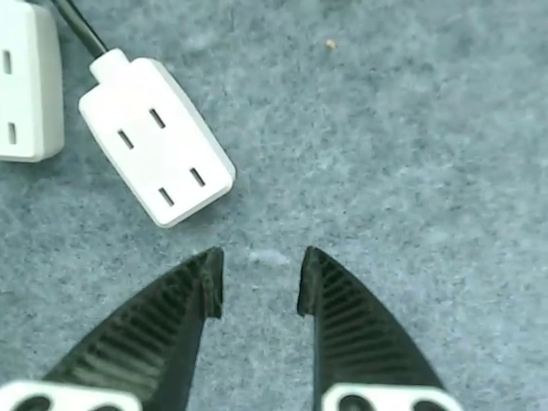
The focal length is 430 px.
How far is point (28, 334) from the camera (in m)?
0.175
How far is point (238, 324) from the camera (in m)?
0.167
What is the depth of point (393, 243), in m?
0.156
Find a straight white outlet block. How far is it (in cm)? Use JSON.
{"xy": [3, 70], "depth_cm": 13.2}
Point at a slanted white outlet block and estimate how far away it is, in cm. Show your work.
Location: (155, 139)
Opposite edges: (100, 57), (202, 207)
Apparent size = √((202 − 100)² + (207 − 57)²) = 181 px
Actual size ≈ 5.7 cm
Depth = focal length × actual size / apparent size = 430 × 5.7 / 181 = 13.5 cm
